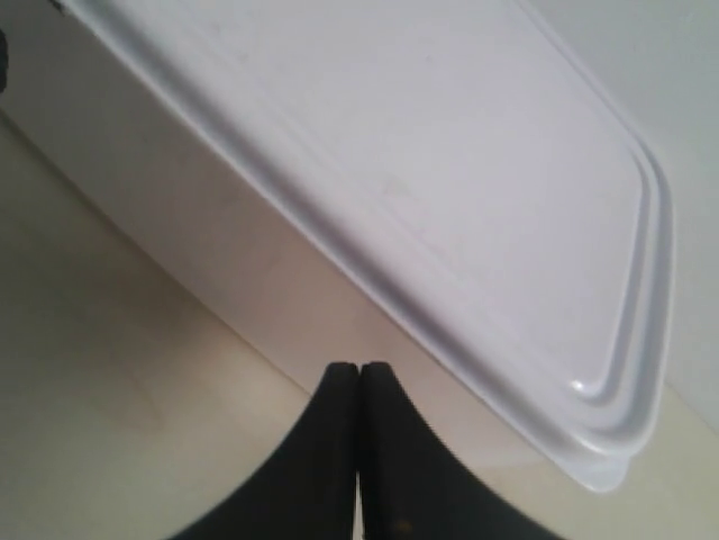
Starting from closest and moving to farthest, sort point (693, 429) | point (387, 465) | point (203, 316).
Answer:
point (387, 465), point (203, 316), point (693, 429)

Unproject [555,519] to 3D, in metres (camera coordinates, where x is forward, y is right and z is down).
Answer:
(0.188, 0.067, 0.091)

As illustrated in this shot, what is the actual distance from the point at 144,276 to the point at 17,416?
4.4 cm

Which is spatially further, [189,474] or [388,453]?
[189,474]

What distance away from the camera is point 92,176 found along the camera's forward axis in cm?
14.7

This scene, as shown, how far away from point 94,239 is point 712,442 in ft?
0.91

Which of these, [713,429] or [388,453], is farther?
[713,429]

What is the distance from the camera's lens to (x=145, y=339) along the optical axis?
0.458ft

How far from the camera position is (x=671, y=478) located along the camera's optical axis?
233 millimetres

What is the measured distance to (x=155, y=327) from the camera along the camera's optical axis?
14.2cm

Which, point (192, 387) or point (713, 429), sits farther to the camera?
point (713, 429)

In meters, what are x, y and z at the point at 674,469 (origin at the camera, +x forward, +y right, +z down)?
(0.237, 0.135, 0.094)

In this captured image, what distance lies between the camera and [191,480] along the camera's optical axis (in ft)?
0.43

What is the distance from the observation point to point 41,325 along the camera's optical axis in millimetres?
129

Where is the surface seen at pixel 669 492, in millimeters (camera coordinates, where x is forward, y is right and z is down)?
(228, 127, 100)

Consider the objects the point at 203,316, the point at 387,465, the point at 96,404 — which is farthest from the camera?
the point at 203,316

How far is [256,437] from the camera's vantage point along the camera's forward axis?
0.473 feet

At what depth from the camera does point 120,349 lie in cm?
13.6

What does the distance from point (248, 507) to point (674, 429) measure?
0.801ft

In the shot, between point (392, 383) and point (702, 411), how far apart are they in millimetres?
217

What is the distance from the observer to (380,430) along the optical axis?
0.288ft

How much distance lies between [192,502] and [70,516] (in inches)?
1.00
